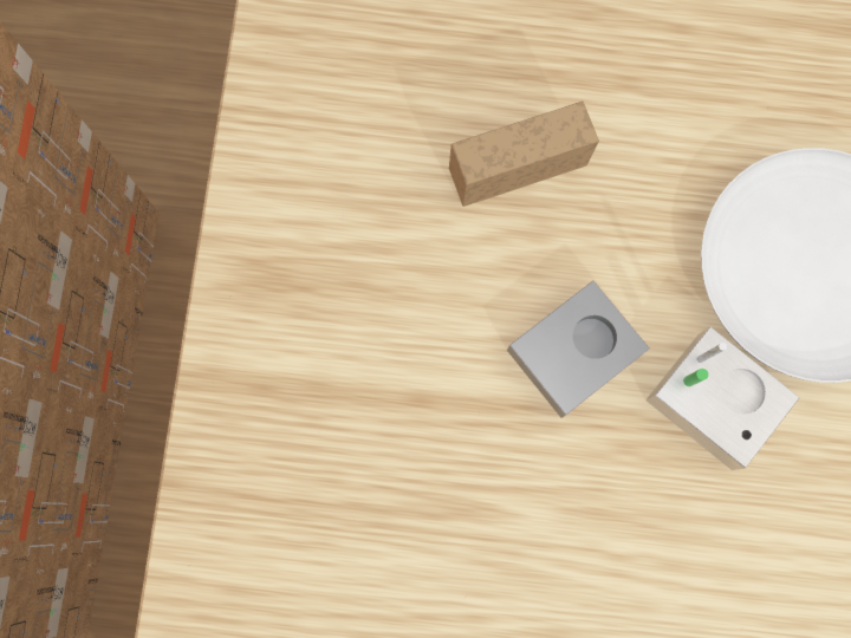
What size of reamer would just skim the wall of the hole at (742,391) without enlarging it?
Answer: 1.0 inches.
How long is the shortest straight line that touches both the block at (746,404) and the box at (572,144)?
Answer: 4.9 inches.
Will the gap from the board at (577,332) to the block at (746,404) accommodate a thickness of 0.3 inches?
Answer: Yes.
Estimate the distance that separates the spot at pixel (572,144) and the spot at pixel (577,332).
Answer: 4.4 inches.
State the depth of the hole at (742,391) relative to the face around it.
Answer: 0.2 inches.
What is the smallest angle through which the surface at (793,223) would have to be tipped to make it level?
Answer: 0°.
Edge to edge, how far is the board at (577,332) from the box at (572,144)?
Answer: 2.9 inches.
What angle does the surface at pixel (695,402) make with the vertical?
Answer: 90°.
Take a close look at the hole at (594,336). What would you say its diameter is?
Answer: 1.0 inches.
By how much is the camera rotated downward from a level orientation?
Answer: 79°.
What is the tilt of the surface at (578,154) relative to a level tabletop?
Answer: 90°.
